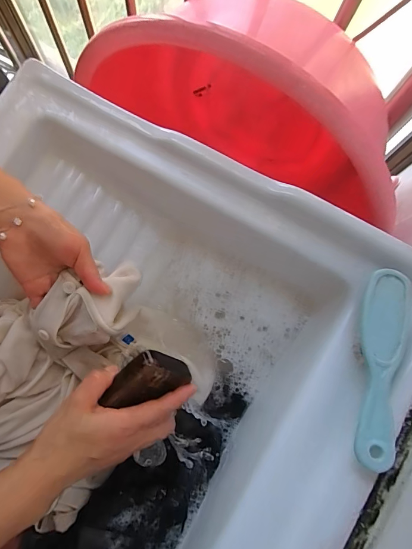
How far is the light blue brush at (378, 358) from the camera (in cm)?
28.8
